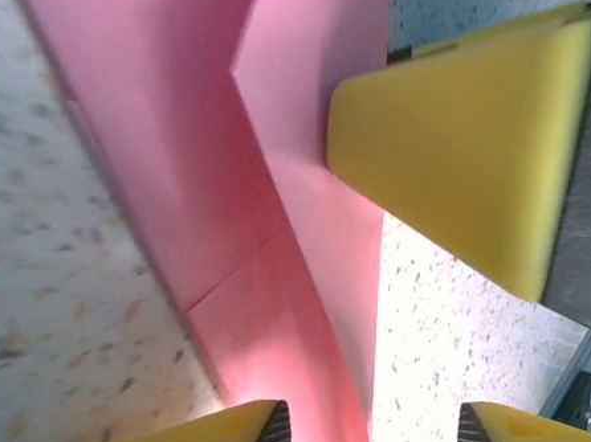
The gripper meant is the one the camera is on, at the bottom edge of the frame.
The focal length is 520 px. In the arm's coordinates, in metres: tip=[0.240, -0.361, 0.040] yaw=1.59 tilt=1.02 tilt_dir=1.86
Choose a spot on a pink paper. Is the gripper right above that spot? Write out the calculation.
Pink paper: at (196, 94)
Spot straight below the gripper: (263, 383)
Gap right in the image ≈ -0.010 m
Gap up in the image ≈ 0.058 m
Image right, in the arm's axes = (cos(yaw), sin(yaw)) = (cos(1.59), sin(1.59)) = (-0.019, 1.000)
Image up, in the arm's axes = (-sin(yaw), cos(yaw)) = (-1.000, -0.019)
Move = gap right × image right + gap up × image up = -0.010 × (-0.019, 1.000) + 0.058 × (-1.000, -0.019) = (-0.058, -0.011) m
Target = tip + move = (0.240, -0.361) + (-0.058, -0.011) = (0.182, -0.372) m
Length of the move = √((-0.058)² + (-0.011)²) = 0.059 m
Lined up (within 0.02 m)? 0.059 ≥ 0.02, so no
